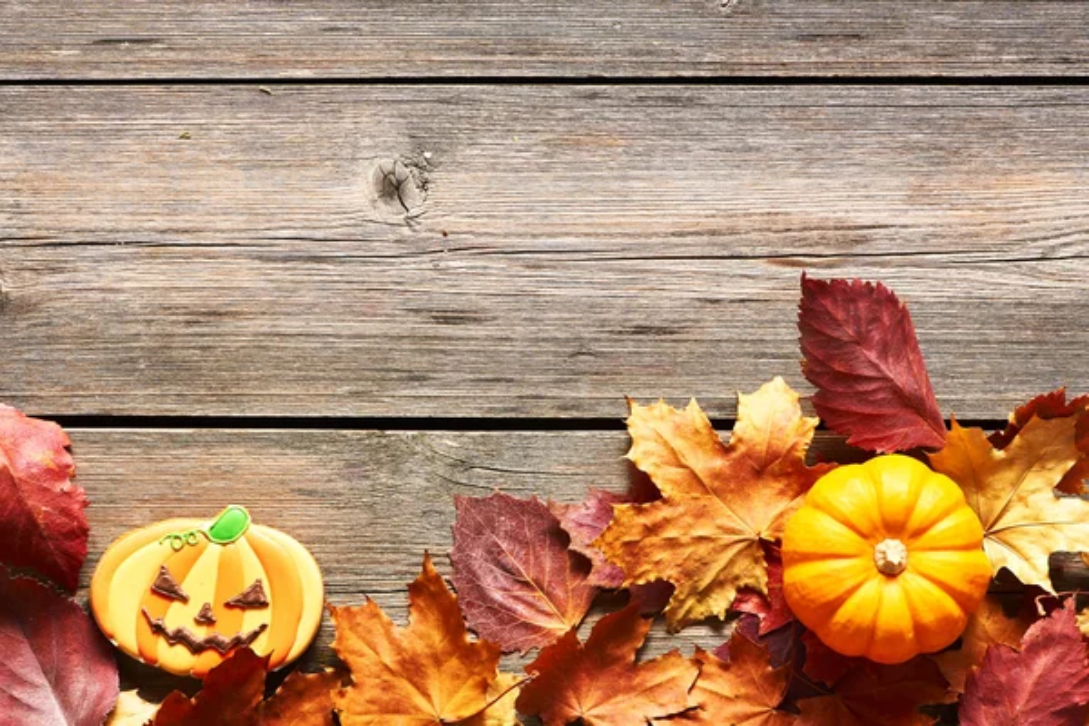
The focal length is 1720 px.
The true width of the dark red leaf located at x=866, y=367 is 4 cm.
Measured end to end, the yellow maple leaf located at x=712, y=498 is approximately 10 cm.
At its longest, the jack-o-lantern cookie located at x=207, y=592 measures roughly 8 cm.
